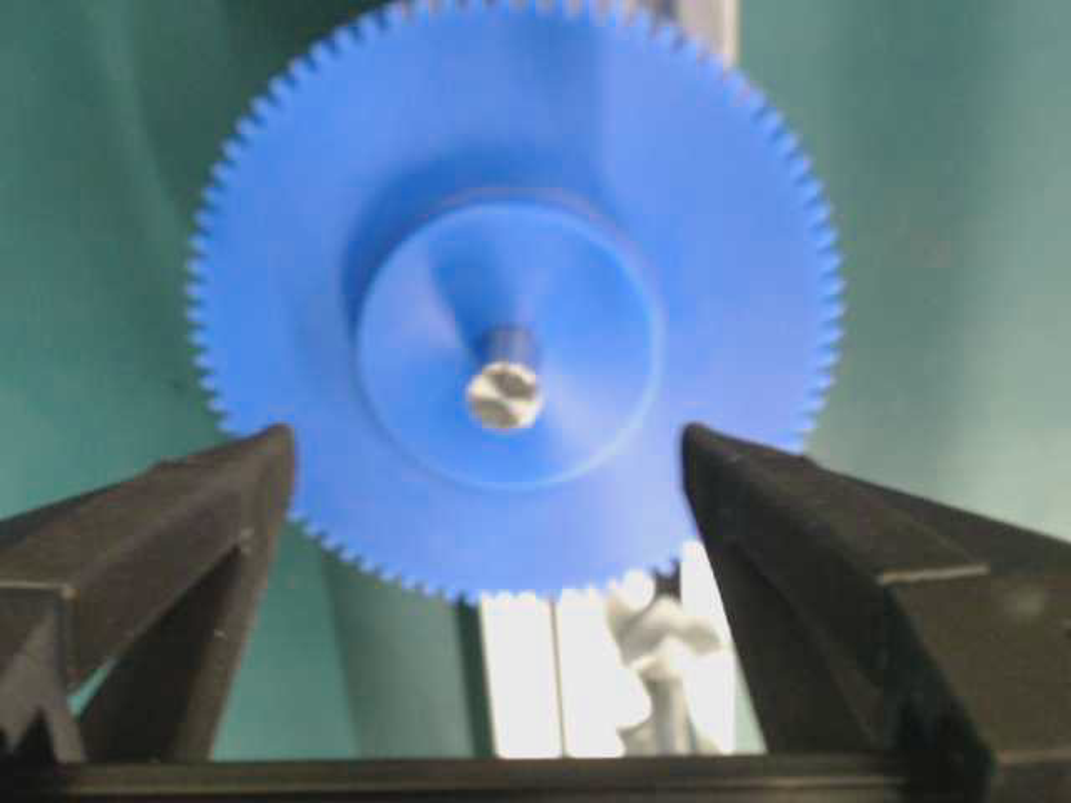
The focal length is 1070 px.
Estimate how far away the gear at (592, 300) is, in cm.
19.2
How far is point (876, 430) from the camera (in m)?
0.257
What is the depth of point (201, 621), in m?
0.135
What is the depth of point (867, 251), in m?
0.239
